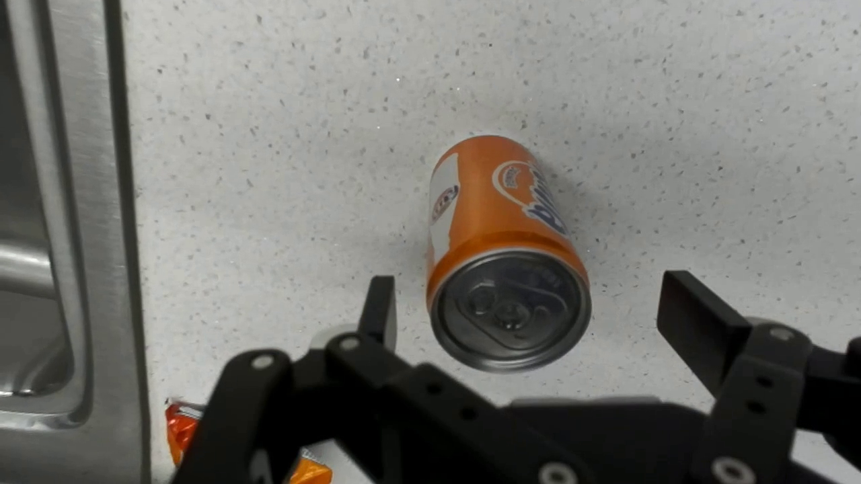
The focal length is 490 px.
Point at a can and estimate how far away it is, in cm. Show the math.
Position in the image: (509, 301)
Opposite edges: (427, 263), (570, 243)
Span in pixels = √((570 - 427)² + (263 - 243)²) = 144 px
Actual span ≈ 4.9 cm
Distance from the camera = focal length · actual span / span in pixels = 490 · 4.9 / 144 = 16.7 cm
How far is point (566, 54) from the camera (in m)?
0.220
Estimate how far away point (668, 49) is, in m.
0.219
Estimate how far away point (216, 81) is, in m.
0.227
